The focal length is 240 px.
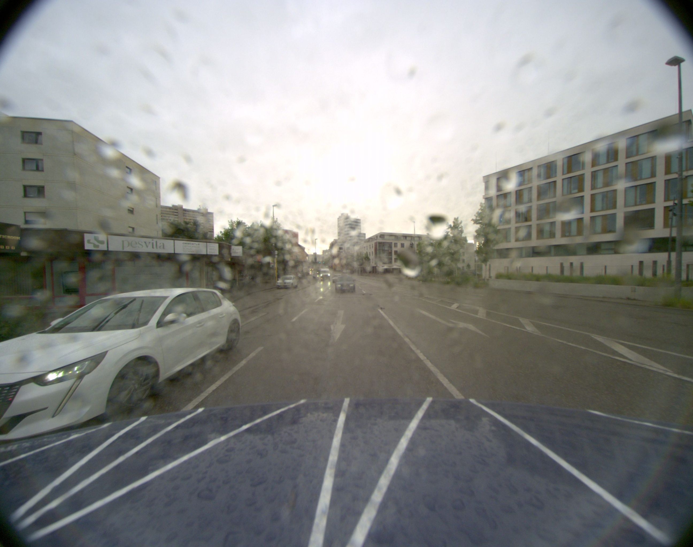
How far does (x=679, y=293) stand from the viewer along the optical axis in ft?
32.7

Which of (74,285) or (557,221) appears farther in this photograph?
(557,221)

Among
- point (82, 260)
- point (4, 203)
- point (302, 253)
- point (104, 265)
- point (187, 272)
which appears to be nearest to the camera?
point (82, 260)

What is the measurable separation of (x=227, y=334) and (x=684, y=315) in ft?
48.6

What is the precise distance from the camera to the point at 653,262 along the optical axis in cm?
3167

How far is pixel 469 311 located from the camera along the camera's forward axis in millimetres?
10148

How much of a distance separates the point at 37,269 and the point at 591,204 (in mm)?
59008

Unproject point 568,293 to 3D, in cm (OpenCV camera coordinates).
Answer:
(1258, 98, 1388)

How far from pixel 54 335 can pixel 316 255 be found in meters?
59.7

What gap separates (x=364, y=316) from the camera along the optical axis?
381 inches

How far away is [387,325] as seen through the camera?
25.9 feet

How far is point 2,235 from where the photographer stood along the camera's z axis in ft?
27.4

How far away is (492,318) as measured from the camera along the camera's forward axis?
8486 mm

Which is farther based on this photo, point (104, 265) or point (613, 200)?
point (613, 200)

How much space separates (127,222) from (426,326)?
137 ft

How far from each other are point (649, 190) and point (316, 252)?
56.5 metres

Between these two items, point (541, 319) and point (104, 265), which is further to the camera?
point (104, 265)

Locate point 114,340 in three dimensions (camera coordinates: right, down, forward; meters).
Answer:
(-3.06, 0.84, 3.18)

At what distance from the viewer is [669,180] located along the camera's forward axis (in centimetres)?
2993

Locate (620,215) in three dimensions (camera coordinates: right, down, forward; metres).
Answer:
(37.18, -8.27, 33.22)

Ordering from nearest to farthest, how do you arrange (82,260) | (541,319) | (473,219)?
1. (541,319)
2. (82,260)
3. (473,219)

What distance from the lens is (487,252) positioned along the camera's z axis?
21552 millimetres

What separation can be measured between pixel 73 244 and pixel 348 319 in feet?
46.3
